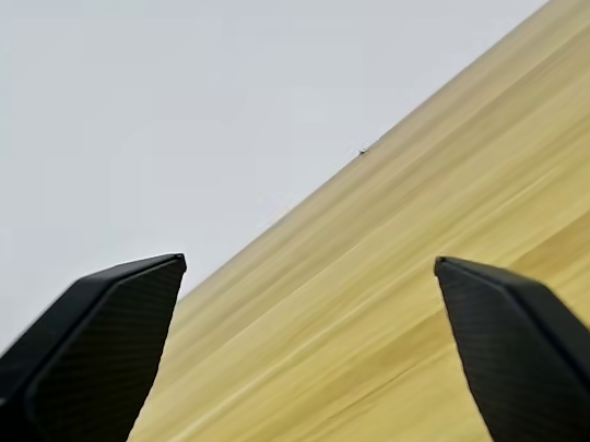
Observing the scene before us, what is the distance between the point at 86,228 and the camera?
2.326 ft

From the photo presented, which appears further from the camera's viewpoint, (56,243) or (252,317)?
(56,243)

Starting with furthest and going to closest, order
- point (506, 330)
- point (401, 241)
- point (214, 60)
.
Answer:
1. point (214, 60)
2. point (401, 241)
3. point (506, 330)

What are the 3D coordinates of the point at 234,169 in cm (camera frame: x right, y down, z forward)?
(-12.5, -10.6, 68.7)

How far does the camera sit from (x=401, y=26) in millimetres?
614

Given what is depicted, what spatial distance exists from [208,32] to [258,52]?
0.090m

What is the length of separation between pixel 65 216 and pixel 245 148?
15.91 inches

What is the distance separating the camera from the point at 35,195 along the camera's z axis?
0.676m

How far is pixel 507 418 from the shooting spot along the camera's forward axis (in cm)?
6.4

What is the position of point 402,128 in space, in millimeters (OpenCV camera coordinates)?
(225, -193, 695)

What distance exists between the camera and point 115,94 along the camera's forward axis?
0.613 meters

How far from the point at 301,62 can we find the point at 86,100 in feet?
1.303

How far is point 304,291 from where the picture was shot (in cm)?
44.2

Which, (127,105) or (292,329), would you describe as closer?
(292,329)

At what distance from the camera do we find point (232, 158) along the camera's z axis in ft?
2.228

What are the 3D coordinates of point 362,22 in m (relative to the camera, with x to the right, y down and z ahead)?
(0.120, -0.355, 0.604)

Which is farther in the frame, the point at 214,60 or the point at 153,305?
the point at 214,60

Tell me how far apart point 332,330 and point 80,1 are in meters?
0.647

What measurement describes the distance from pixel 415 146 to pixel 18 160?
753 mm

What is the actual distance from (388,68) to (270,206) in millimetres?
359

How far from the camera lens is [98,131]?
0.637m

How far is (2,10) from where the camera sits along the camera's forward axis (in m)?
0.547

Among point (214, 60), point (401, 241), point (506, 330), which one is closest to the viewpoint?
point (506, 330)
